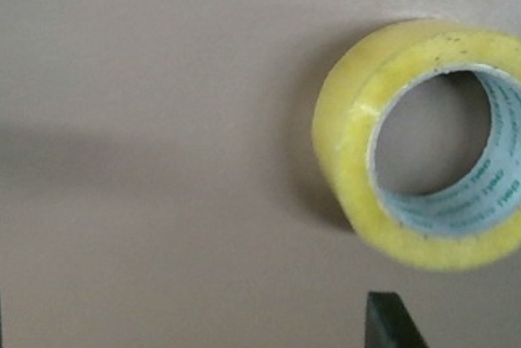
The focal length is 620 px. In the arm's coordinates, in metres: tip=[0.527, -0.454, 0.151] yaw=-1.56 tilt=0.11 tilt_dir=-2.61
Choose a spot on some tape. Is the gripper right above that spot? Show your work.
Tape: pixel (468, 223)
Where the gripper would land: (186, 160)
Error right in the picture ~ 0.131 m
Error up in the picture ~ -0.024 m
Picture right, in the arm's axes = (cos(yaw), sin(yaw)) = (cos(-1.56), sin(-1.56)) = (0.011, -1.000)
Picture up, in the arm's axes = (-sin(yaw), cos(yaw)) = (1.000, 0.011)
Move = error right * picture right + error up * picture up = 0.131 * (0.011, -1.000) + (-0.024) * (1.000, 0.011) = (-0.023, -0.131) m
Goal = tip + move = (0.527, -0.454) + (-0.023, -0.131) = (0.504, -0.585) m
Length of the move = sqrt((-0.023)**2 + (-0.131)**2) = 0.133 m
Lined up (within 0.02 m)? 0.133 >= 0.02, so no
